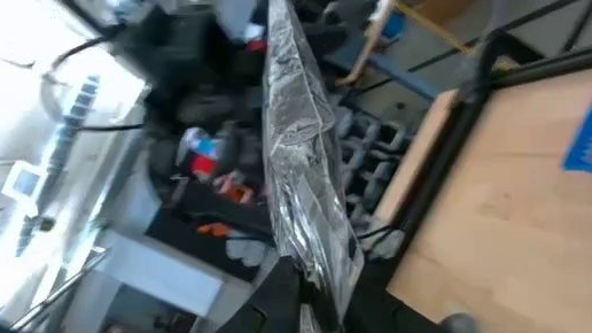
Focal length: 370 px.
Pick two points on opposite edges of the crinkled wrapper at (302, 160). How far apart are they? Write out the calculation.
Real size ~ 2.1 cm
Opposite edges: (265, 168), (340, 153)
Size in pixels = sqrt((340 - 265)**2 + (168 - 153)**2) = 76 px
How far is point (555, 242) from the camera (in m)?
0.39
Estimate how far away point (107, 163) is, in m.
4.35
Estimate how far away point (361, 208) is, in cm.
235.6
